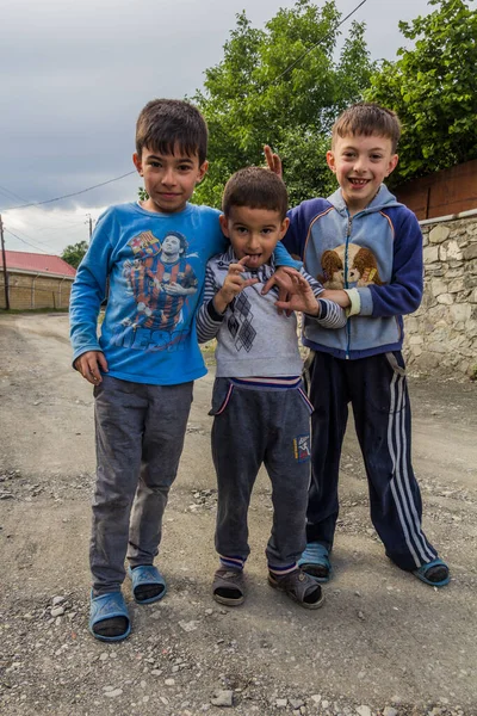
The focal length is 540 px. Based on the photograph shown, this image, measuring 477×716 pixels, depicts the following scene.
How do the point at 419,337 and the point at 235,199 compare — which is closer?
the point at 235,199

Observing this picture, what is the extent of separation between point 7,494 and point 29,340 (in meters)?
11.1

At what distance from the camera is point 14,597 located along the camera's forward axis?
7.28 ft

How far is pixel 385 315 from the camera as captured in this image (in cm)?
229

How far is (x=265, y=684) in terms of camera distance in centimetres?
177

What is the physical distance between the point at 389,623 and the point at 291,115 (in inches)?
671

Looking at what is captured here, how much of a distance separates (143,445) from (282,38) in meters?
18.7

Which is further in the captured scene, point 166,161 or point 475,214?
point 475,214

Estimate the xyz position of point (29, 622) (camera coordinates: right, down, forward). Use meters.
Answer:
(-0.80, 1.01, 2.06)

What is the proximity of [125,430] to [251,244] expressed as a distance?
2.83ft

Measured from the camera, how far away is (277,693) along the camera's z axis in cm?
173

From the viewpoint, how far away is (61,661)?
1859 millimetres

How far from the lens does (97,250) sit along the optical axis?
83.0 inches

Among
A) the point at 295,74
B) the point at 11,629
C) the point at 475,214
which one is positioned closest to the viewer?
the point at 11,629

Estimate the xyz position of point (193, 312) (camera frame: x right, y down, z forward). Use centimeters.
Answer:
(-18, -19, 220)

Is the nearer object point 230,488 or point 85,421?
point 230,488

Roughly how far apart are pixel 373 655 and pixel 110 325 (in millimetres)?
1566

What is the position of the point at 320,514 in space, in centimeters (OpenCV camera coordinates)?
(39, 74, 255)

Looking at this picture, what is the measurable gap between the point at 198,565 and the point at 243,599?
1.15ft

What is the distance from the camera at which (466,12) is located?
7.23 meters

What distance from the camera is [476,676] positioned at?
6.01ft

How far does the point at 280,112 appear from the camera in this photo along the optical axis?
54.7 feet

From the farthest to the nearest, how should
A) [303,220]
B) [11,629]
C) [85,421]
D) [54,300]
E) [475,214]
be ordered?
[54,300], [475,214], [85,421], [303,220], [11,629]
